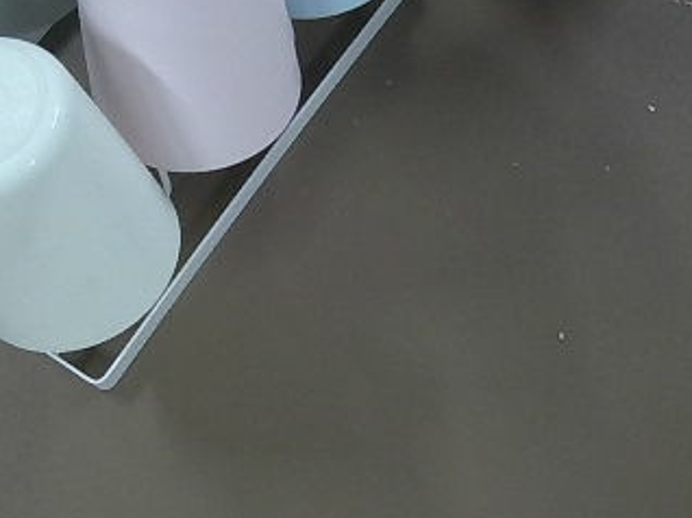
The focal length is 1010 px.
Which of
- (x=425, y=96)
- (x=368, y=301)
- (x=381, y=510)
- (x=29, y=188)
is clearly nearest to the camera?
(x=29, y=188)

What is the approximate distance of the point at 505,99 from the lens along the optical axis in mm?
448

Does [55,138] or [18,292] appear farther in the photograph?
[18,292]

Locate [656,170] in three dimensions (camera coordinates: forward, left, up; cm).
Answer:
(43.6, -13.2, 3.7)

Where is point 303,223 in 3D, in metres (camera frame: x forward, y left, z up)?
(0.432, 0.018, 0.015)

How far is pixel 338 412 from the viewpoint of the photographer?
0.407 meters

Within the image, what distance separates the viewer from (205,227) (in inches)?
17.01

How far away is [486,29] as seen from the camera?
45.8 cm

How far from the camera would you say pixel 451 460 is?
1.315 feet

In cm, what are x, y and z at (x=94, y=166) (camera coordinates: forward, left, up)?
(28.7, 7.2, 2.6)

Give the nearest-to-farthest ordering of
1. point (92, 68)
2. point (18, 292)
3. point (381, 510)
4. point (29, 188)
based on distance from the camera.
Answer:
point (29, 188) → point (18, 292) → point (92, 68) → point (381, 510)

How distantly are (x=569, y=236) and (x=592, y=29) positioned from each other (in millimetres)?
99

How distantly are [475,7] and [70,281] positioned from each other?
0.244 m

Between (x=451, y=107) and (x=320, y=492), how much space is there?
17.5 cm

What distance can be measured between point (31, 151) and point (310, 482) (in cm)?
18.9

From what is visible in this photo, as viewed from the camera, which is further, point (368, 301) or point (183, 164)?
point (368, 301)

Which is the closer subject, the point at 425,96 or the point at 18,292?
the point at 18,292

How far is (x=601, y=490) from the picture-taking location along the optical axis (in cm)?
39.6

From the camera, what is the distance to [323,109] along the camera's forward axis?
0.448 metres

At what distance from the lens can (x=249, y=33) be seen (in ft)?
1.034

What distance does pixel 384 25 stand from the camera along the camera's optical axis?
460mm

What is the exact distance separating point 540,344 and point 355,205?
9.7 centimetres

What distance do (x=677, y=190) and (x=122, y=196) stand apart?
9.64 inches
